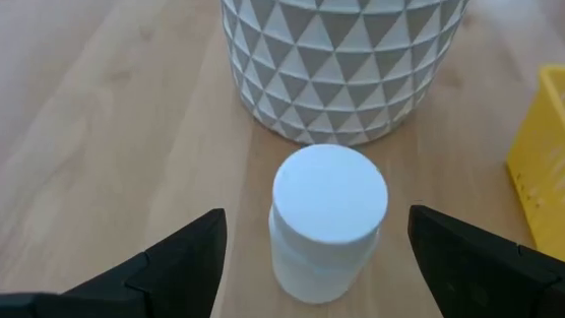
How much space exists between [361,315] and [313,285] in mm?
38

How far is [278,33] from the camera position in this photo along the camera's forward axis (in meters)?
0.143

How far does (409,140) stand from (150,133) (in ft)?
0.534

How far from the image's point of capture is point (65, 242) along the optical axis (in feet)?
0.552

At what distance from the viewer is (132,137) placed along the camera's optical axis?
0.207 meters

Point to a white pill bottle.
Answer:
(328, 223)

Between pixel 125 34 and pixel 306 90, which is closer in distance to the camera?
pixel 306 90

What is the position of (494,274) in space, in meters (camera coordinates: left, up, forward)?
(-0.044, -0.024, 0.068)

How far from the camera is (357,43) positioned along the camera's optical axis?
0.136 m

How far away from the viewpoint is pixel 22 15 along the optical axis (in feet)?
0.936

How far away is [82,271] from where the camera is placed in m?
0.160

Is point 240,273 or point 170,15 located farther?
point 170,15

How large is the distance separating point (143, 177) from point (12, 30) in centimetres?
20.3

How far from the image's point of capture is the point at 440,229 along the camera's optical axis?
8.6 centimetres

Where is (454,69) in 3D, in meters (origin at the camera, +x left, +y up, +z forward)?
(-0.129, 0.067, 0.243)

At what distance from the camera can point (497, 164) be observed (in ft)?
0.638

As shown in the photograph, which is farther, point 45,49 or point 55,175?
point 45,49

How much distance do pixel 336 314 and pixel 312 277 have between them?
0.043 metres
